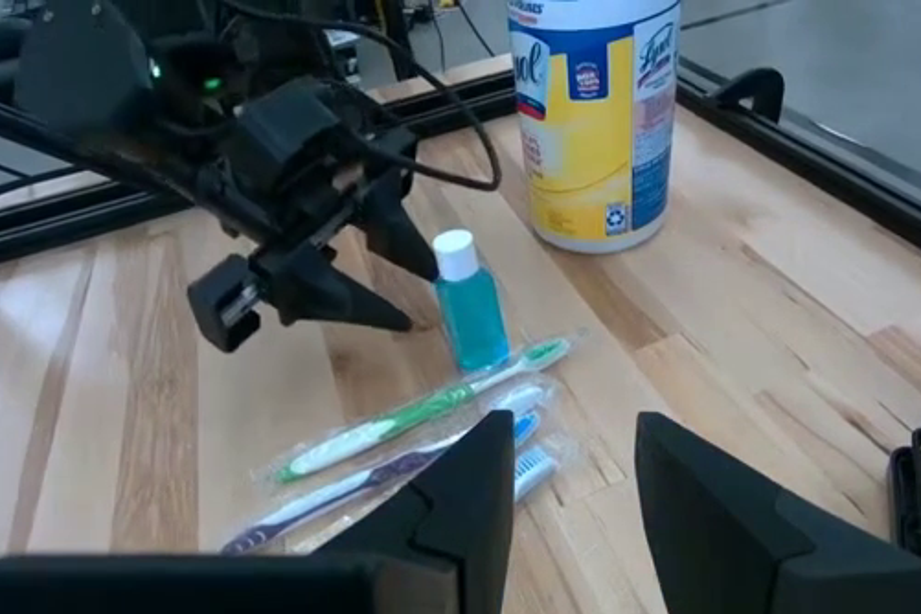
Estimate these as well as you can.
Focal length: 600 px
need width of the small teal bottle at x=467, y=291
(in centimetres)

Close to 3.3 centimetres.

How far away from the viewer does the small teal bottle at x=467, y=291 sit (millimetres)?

337 millimetres or so.

